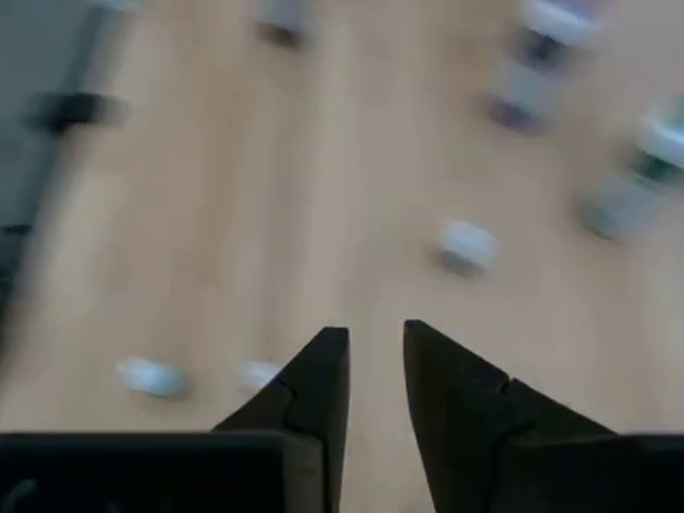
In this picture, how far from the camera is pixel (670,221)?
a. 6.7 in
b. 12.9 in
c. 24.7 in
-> b
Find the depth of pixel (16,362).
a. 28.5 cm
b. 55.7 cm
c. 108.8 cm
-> a
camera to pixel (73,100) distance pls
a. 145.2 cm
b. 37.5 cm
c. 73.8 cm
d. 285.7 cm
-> b
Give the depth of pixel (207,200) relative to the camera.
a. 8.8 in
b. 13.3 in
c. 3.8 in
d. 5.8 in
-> b
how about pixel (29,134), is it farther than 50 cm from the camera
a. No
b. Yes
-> a
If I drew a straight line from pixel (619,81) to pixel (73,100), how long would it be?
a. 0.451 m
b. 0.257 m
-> a
